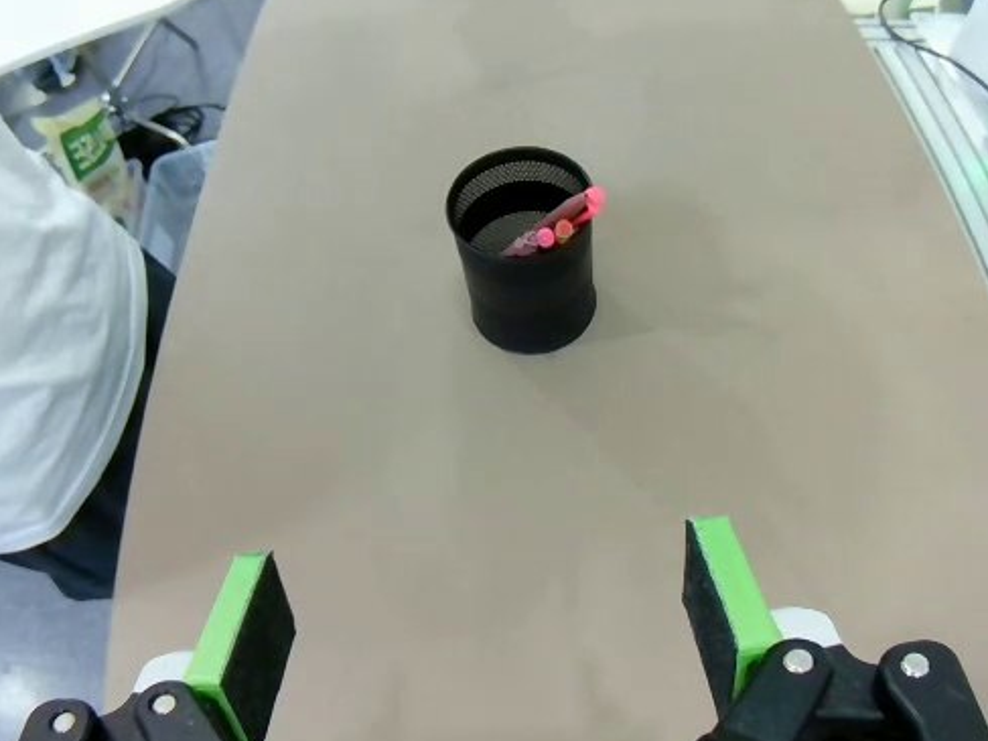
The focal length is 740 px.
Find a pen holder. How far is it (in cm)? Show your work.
Location: (534, 303)
Edges: (515, 148), (526, 351)
Span in pixels = √((526 - 515)² + (351 - 148)²) = 203 px
Actual span ≈ 12.3 cm
Depth = focal length × actual span / span in pixels = 740 × 12.3 / 203 = 44.8 cm
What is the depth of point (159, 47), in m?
2.53
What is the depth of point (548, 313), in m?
0.43
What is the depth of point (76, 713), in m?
0.09
